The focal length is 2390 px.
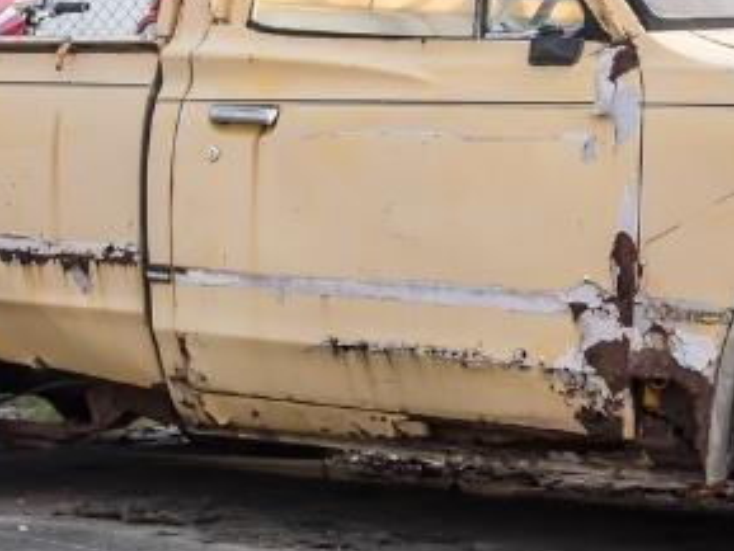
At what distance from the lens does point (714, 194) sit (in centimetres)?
511

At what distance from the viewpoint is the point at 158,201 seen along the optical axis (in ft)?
20.0

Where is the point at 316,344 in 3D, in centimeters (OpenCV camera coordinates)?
(-12, 16, 581)

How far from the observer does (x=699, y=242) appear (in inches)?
202

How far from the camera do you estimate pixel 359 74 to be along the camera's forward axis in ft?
18.9

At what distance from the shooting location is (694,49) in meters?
5.23

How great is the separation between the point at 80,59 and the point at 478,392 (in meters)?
1.52

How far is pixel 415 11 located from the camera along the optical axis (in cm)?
575

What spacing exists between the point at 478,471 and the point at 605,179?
7.35 ft

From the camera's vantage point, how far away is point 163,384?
6236mm

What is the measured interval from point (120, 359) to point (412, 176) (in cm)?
113

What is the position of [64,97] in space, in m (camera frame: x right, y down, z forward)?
(-0.78, -0.46, 6.31)

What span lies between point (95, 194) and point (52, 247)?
0.22 m

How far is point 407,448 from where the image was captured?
5.91 m

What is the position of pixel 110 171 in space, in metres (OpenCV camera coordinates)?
(-0.65, -0.27, 6.20)

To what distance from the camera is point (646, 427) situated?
538cm

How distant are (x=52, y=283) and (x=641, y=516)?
5.79 feet

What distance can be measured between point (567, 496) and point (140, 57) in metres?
1.93
